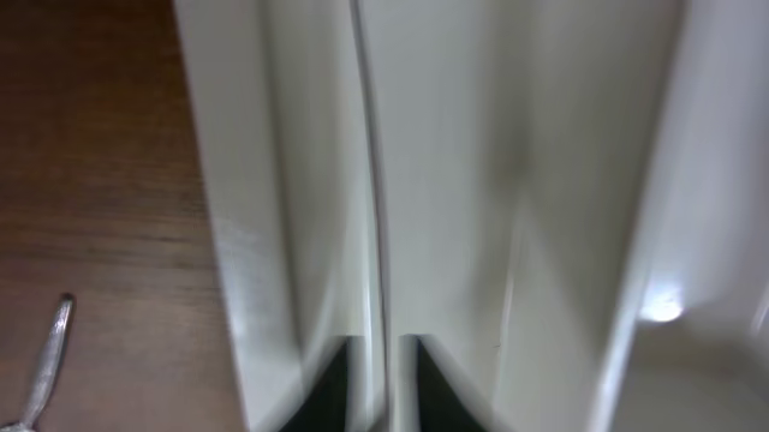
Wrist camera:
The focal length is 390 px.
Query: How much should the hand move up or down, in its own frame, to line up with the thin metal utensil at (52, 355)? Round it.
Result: 6 cm down
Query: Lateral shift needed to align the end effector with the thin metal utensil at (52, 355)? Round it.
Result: 15 cm to the left
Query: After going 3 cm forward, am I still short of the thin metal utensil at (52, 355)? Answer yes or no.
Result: yes
